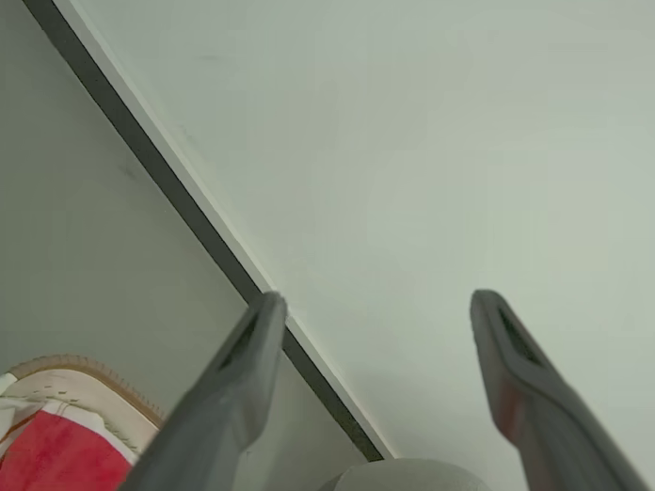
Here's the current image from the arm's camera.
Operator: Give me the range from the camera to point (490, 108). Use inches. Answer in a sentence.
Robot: Point (490, 108) is at a depth of 23.1 inches.
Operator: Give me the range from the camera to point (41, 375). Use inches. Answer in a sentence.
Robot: Point (41, 375) is at a depth of 14.6 inches.
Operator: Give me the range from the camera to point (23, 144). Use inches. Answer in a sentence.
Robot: Point (23, 144) is at a depth of 23.2 inches.
